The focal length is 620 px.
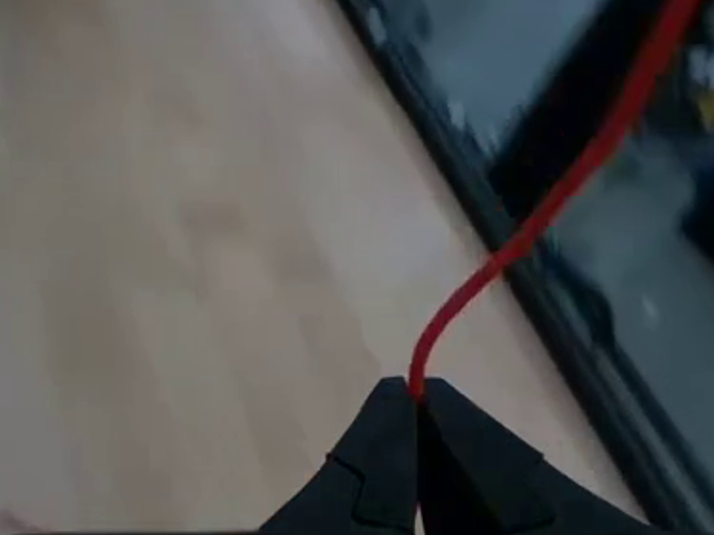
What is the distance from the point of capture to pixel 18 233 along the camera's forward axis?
34.4 cm

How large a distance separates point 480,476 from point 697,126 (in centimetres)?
252.8

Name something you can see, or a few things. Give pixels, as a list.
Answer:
- cord [416, 383]

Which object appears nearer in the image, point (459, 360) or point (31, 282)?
point (31, 282)

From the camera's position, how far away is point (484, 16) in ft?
8.375

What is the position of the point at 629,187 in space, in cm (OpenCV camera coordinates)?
(90.9, -26.5, 207.7)

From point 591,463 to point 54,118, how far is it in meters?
0.406

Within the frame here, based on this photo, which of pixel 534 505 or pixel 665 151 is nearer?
pixel 534 505

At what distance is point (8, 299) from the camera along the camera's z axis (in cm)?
31.9

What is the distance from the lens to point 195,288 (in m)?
0.361

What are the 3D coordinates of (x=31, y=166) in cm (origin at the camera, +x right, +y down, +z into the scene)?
(-19.7, -6.1, 37.4)

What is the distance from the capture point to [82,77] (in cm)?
43.4

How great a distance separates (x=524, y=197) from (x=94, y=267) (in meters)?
0.850

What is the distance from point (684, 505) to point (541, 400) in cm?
10.0

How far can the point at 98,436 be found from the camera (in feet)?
0.956

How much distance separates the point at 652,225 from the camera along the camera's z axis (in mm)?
1983

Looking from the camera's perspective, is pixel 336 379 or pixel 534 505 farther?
pixel 336 379

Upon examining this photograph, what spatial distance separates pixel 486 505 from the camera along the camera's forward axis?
63 mm
